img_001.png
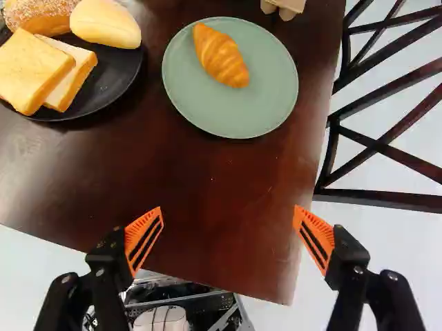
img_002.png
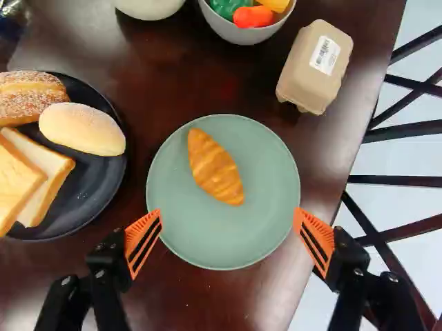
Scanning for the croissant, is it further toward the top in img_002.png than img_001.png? no
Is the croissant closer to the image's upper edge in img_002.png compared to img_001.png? no
